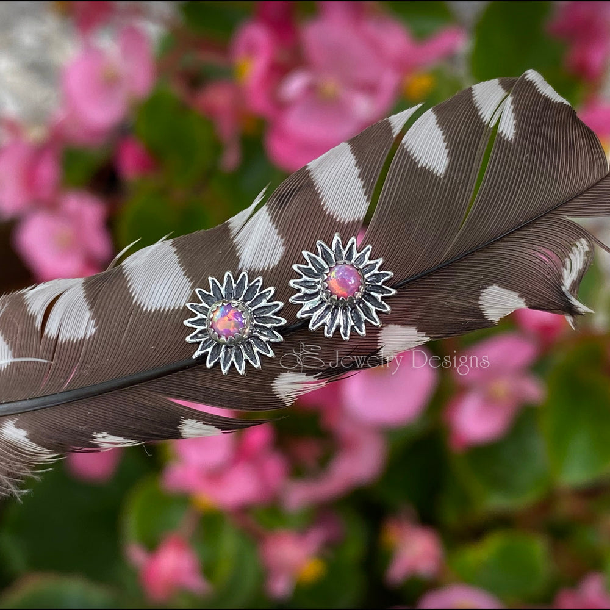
The breadth of the sterling silver setting at [337, 294] is about 0.4 in.
The pink flower at [344, 79] lies at a distance from the pink opal stone at [227, 320] of about 3.2 in.
Along the camera's viewing axis, the pink opal stone at [227, 320] is 3.7 in out.
